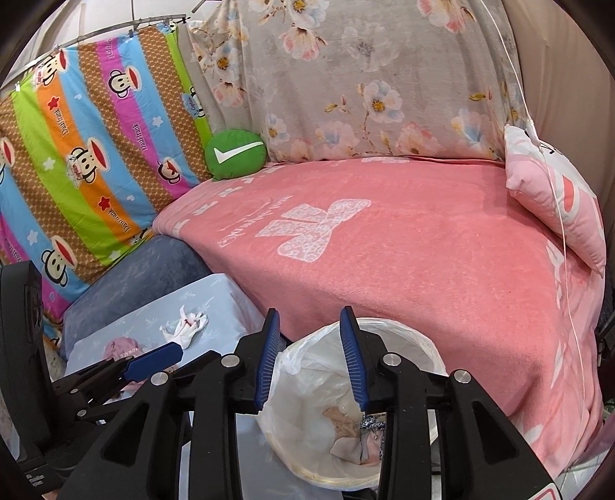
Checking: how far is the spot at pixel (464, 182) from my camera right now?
557 mm
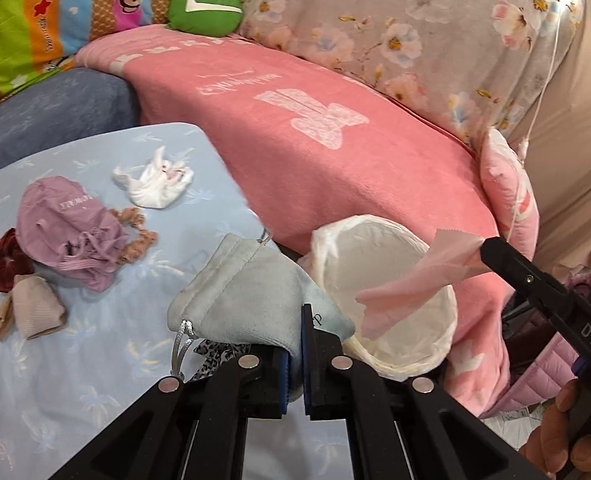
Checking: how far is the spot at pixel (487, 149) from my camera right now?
613 mm
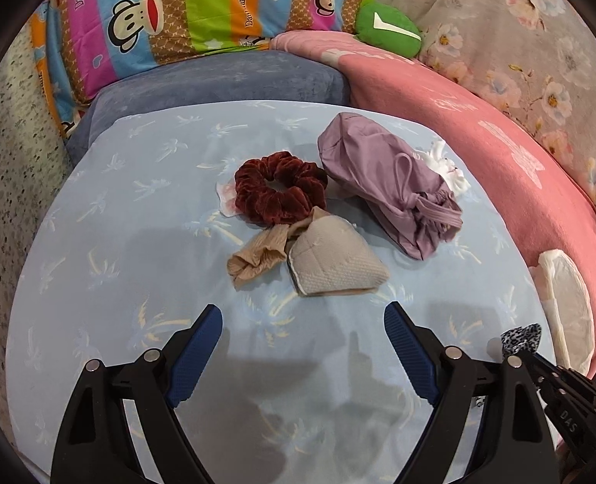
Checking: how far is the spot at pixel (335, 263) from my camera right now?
160 mm
